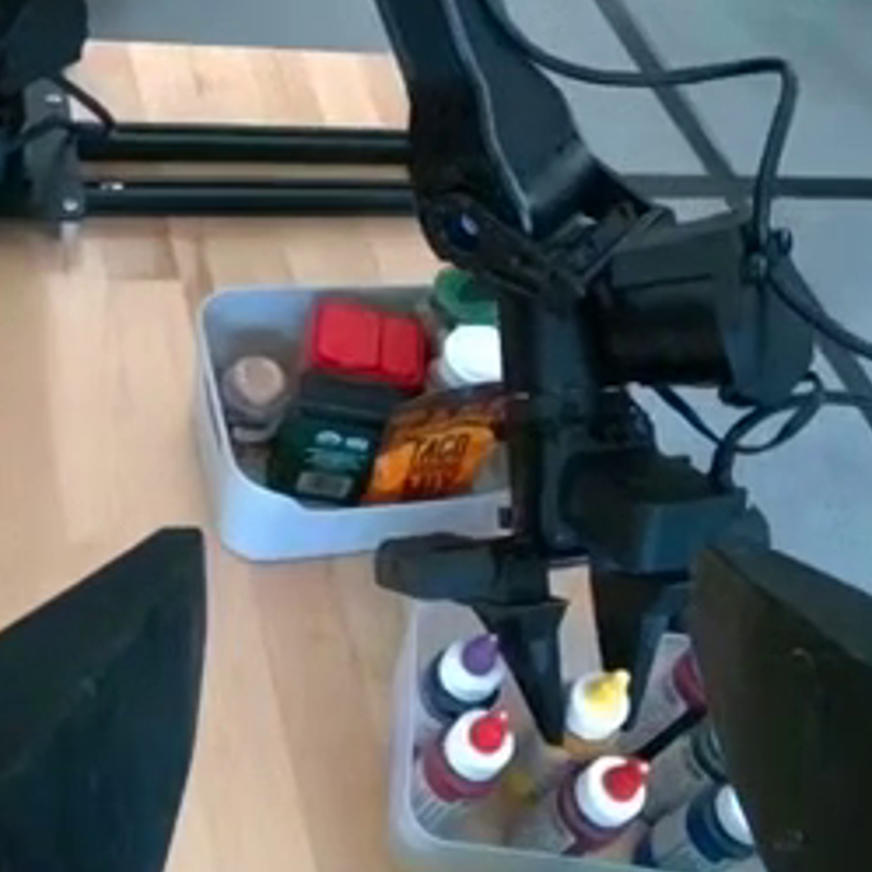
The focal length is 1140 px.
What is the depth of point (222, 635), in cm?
60.1
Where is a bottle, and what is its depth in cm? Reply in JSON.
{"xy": [583, 814], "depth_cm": 50.0}
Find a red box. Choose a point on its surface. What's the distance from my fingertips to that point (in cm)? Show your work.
Where the fingertips would meet: at (466, 582), depth ~ 10.9 cm
Red box: at (365, 341), depth ~ 64.2 cm
Forward = object depth - fingertip depth = 64.2 - 10.9 = 53.3 cm
Right of the fingertips ~ -0.5 cm
Down from the fingertips ~ -4.5 cm
Straight-line distance = sqrt(forward**2 + right**2 + down**2) = sqrt(53.3**2 + (-0.5)**2 + (-4.5)**2) = 53.5 cm
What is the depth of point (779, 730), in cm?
8.9
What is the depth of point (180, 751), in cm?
9.5
